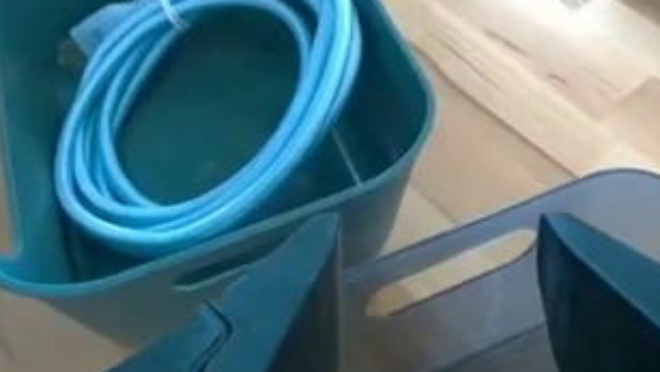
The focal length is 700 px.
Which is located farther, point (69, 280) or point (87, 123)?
point (87, 123)

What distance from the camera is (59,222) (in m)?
0.275

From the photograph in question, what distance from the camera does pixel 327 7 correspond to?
0.251m

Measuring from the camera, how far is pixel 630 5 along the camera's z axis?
34.8cm

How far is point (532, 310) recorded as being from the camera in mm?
262

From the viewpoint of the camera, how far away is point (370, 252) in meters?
0.265

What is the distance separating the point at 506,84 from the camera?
324 millimetres

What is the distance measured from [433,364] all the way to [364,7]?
132mm

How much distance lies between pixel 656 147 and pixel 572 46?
0.225ft

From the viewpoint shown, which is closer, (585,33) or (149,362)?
(149,362)

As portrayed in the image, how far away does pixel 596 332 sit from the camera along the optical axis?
0.293ft

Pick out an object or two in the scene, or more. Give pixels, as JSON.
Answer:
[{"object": "clear grey bin", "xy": [652, 222]}]

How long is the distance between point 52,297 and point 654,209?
0.170 metres

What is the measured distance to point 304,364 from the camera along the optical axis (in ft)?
0.248

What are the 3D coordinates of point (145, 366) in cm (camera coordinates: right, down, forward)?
(-1.6, 1.6, 6.5)

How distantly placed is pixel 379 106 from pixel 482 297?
0.272 feet

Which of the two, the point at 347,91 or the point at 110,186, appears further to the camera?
the point at 110,186

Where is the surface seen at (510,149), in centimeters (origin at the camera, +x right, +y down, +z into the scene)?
(8.0, -1.6, 30.3)
